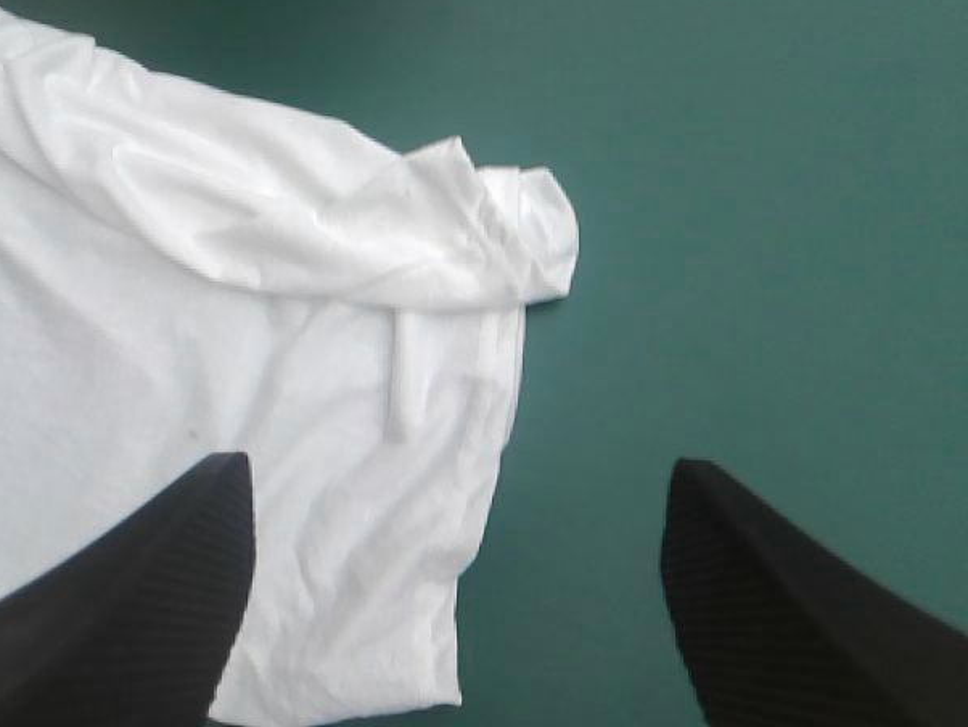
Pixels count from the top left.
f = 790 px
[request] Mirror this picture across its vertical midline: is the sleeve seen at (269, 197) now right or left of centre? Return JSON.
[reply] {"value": "right"}
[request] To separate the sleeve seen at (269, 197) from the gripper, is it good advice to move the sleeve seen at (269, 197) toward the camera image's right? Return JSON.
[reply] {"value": "no"}
